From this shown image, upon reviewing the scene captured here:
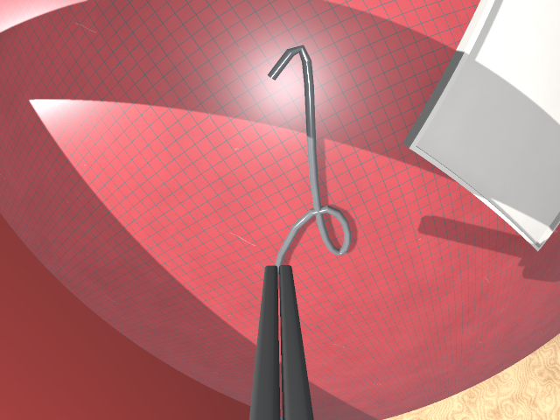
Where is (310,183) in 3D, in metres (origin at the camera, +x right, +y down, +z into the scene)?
(0.020, -0.018, 0.176)

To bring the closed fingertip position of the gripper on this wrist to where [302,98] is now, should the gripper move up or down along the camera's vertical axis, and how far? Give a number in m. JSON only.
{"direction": "up", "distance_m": 0.094}

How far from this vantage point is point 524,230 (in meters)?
0.193

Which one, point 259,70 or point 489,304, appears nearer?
point 259,70

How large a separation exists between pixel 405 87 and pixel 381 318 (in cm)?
23.1

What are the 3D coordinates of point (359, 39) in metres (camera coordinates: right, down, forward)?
(0.045, -0.097, 0.125)

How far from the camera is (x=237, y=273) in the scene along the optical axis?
222mm

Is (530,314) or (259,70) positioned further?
(530,314)

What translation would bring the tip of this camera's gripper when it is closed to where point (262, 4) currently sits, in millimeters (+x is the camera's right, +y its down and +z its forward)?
(-9, -143, 2)

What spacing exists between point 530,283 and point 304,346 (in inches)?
13.23

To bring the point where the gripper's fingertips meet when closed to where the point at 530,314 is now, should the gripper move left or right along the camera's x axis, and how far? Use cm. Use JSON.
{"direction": "right", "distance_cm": 45.5}

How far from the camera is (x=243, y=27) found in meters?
0.123

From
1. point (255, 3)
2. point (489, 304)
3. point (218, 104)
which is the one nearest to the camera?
point (255, 3)

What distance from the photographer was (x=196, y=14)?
118 millimetres

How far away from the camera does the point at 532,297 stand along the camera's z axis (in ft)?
0.882

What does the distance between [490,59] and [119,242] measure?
1.078 ft

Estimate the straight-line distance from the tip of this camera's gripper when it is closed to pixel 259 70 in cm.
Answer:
11.2

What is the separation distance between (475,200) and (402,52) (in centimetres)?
13.6

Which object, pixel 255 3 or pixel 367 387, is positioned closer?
pixel 255 3

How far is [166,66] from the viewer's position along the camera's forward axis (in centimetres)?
13.4

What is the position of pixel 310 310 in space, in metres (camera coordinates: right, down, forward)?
(0.030, 0.100, 0.249)

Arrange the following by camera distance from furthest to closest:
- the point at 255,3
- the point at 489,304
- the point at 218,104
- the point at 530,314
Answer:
the point at 530,314
the point at 489,304
the point at 218,104
the point at 255,3

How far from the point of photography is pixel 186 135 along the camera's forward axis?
15.8 centimetres

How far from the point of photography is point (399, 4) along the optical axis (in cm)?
11.1

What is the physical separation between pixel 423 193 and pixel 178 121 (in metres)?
0.179

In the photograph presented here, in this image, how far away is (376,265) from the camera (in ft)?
0.709

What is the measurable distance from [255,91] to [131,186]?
11.6 centimetres
